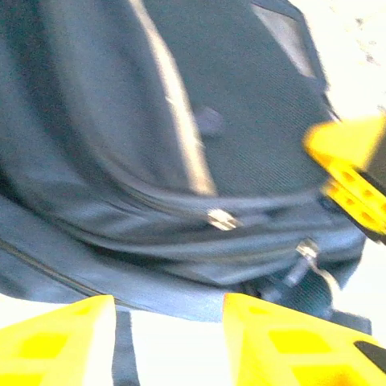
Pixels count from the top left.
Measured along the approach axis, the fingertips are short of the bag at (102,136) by 6.7 cm.
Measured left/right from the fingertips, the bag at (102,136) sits 2.9 cm to the left.
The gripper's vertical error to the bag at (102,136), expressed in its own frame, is 3.5 cm up.
